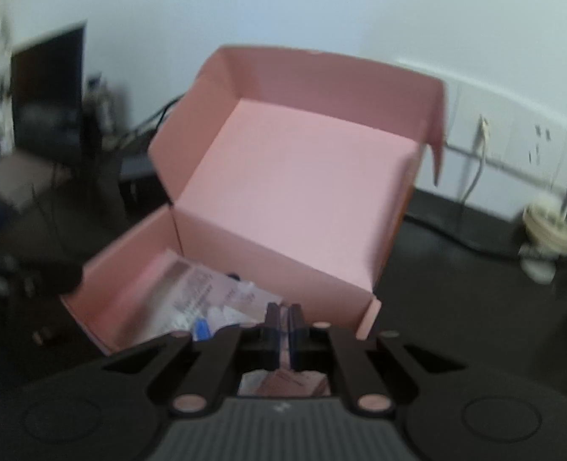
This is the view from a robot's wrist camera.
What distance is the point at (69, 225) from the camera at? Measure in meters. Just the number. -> 0.304
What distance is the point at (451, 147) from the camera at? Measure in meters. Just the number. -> 0.356
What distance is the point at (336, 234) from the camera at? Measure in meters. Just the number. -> 0.190
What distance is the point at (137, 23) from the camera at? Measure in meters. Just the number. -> 0.423
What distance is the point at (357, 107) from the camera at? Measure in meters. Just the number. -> 0.201
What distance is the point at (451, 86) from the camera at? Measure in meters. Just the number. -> 0.309
